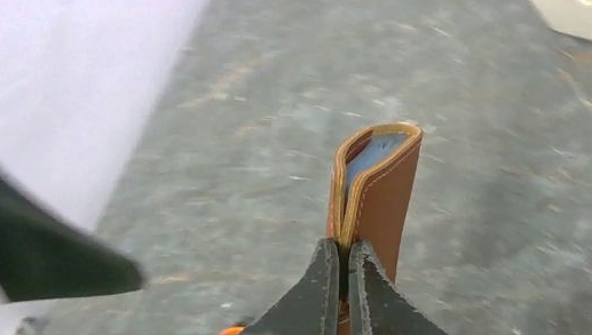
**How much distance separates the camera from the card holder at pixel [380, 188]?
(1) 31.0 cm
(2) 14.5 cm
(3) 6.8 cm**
2

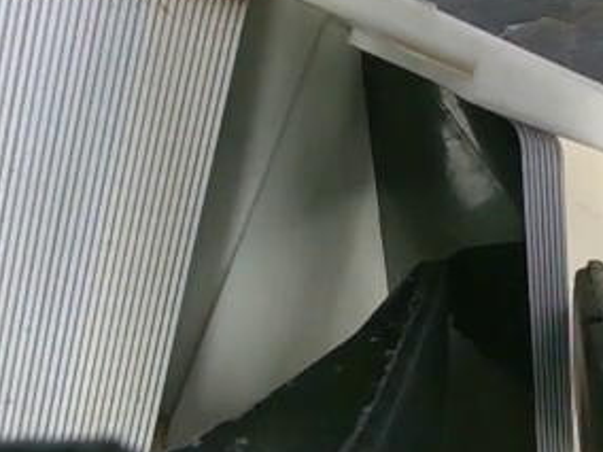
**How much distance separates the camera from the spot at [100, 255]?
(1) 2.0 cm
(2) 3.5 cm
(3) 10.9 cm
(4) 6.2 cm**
3

